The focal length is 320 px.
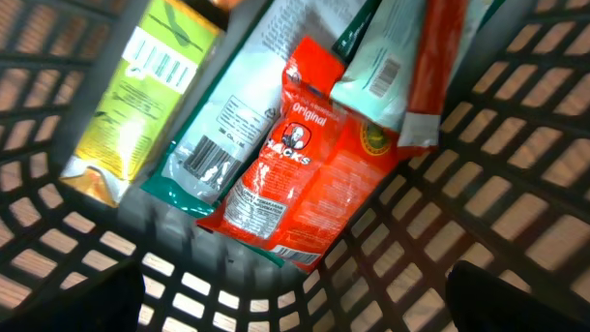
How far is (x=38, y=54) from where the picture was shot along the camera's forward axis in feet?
0.528

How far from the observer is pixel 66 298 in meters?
0.067

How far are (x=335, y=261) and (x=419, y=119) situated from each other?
13.1cm

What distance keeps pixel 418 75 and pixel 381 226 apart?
11.2 cm

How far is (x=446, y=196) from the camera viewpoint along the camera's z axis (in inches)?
8.15

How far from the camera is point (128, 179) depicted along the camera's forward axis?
19.6 centimetres

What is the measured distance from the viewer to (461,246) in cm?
18.2

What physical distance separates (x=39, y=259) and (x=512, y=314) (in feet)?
0.816

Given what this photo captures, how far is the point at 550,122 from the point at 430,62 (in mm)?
75

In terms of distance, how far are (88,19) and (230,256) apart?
0.677 feet

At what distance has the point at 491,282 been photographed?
7.7cm

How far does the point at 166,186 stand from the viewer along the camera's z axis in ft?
0.816

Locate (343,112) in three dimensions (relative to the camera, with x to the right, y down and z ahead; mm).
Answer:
(33, -35, 210)

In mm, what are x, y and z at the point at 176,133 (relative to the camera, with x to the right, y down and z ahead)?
(-91, -25, 242)

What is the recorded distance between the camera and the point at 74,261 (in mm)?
214

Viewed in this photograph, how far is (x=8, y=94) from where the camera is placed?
0.160 metres

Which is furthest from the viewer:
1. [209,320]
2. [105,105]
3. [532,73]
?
[209,320]

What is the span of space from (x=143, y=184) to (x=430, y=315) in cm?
22.0

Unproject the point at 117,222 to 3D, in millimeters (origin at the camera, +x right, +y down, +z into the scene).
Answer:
(-147, 46, 258)

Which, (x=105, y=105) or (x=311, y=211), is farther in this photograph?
(x=311, y=211)

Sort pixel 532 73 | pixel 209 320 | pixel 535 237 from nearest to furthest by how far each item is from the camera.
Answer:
pixel 535 237, pixel 532 73, pixel 209 320

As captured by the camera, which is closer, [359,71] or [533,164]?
[533,164]

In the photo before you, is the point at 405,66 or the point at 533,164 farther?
the point at 405,66
